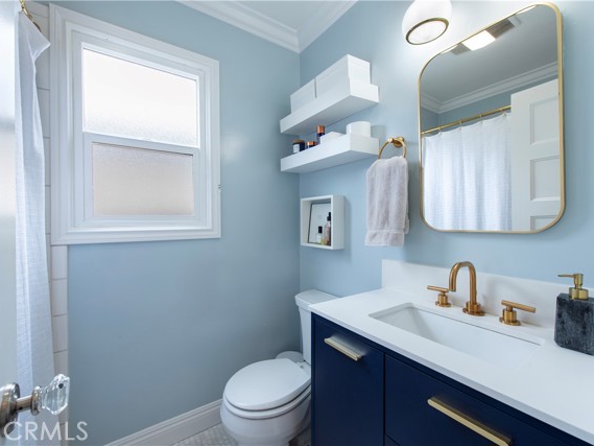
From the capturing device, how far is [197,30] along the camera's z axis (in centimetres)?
152

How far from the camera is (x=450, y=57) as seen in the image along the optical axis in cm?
110

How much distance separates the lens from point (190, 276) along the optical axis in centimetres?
149

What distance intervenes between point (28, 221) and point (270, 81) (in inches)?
59.9

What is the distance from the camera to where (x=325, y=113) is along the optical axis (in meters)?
1.49

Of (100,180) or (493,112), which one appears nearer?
(493,112)

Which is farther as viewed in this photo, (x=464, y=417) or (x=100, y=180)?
(x=100, y=180)

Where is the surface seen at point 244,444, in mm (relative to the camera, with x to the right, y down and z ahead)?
(-230, 959, 1130)

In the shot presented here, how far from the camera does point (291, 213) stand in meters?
1.88

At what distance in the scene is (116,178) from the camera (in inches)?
52.3

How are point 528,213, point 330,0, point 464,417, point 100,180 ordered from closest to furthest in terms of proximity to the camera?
1. point 464,417
2. point 528,213
3. point 100,180
4. point 330,0

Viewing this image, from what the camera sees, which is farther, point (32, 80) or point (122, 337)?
point (122, 337)

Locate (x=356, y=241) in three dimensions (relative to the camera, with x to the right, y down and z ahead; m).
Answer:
(0.33, 0.11, 1.52)

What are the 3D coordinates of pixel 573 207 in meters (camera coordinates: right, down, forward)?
(0.83, -0.05, 0.83)

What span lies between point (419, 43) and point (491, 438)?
1.30 m

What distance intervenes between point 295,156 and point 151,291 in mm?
1128

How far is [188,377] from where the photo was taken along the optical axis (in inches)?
58.4

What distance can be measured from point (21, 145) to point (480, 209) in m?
1.71

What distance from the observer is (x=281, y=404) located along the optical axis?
1.15 meters

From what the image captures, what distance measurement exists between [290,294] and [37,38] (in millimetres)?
1804

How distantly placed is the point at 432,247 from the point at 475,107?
57cm

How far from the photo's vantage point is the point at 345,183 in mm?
1576

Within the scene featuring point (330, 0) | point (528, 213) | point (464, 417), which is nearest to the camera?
point (464, 417)
